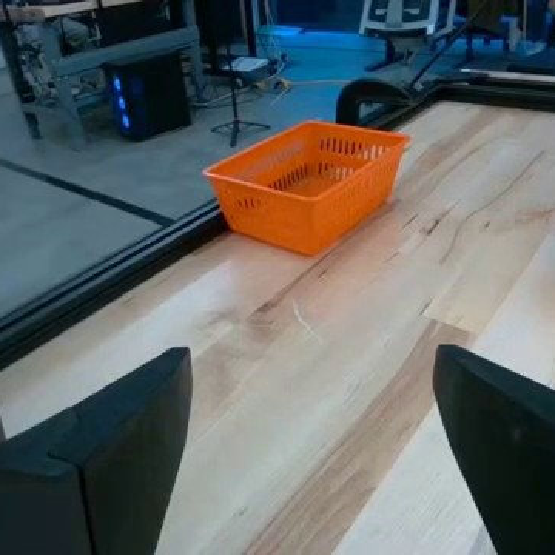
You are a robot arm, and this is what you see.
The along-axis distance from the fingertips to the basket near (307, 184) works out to 0.400 m.
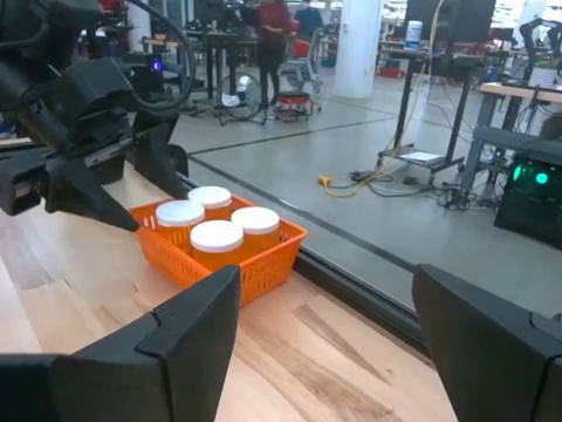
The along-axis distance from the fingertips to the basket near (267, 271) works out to 0.207 m.
